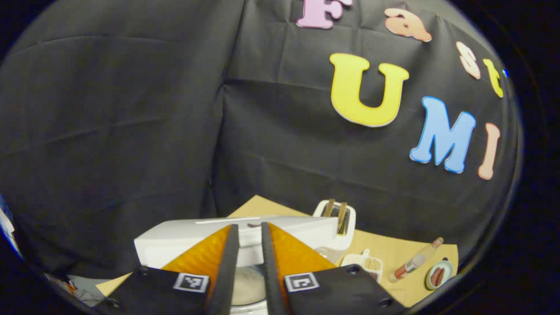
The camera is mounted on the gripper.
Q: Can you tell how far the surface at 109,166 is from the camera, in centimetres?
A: 45.6 centimetres.
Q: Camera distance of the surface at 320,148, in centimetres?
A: 79.3 centimetres.
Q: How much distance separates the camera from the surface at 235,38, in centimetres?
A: 75.2 centimetres.
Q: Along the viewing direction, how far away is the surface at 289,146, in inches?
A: 33.2 inches.
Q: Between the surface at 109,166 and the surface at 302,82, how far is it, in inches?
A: 35.7 inches.
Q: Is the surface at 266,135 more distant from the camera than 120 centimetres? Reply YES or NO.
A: NO.
